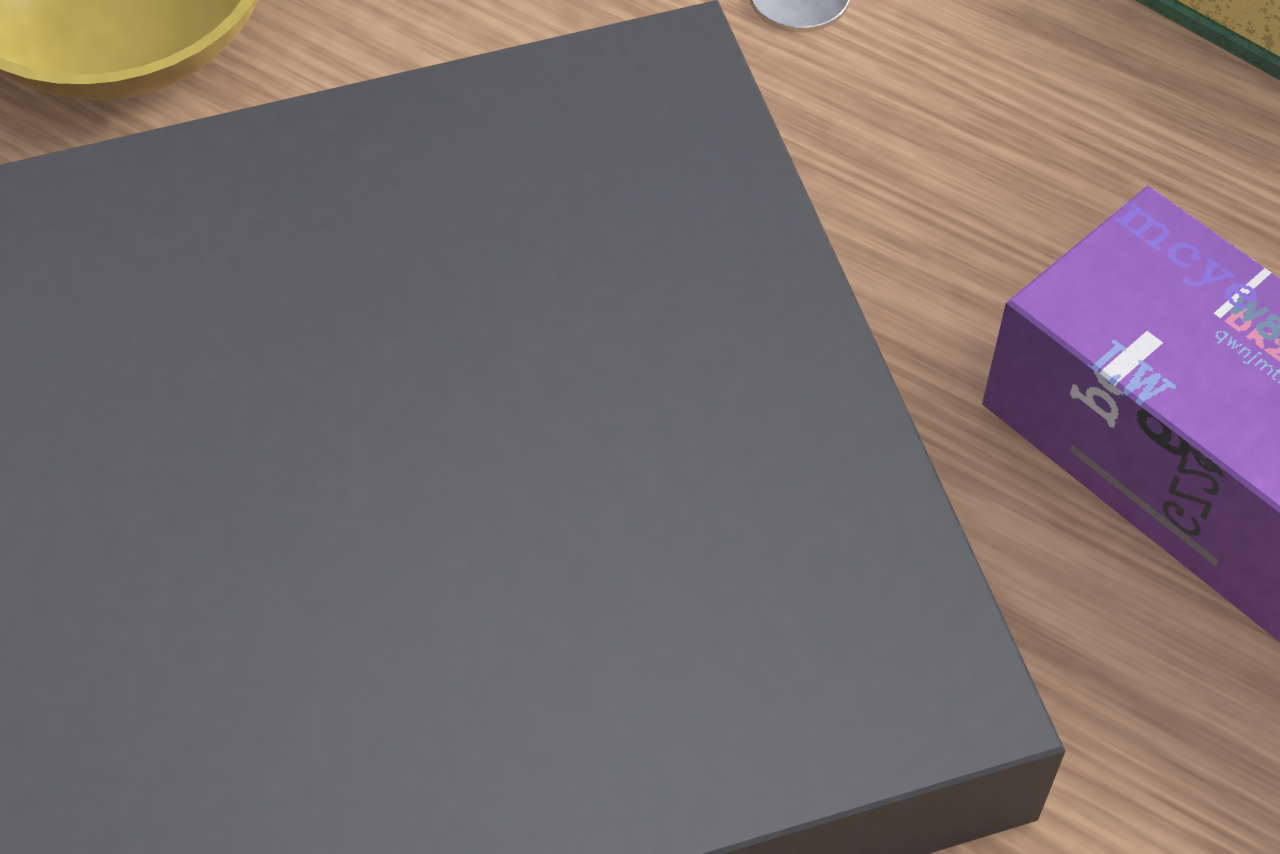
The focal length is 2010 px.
A straight line from the surface at (154, 366) to the surface at (1275, 342) would be 23 centimetres long.
Comparing the surface at (795, 151) and the surface at (154, 366), the smaller distance from the camera belongs to the surface at (154, 366).
The depth of the surface at (684, 783) is 36 centimetres.
The surface at (931, 652) and the surface at (407, 129) are 17 centimetres apart.
The camera is separated from the surface at (1275, 342) by 40 centimetres.
From the look of it, the surface at (630, 586) is 38 centimetres from the camera.
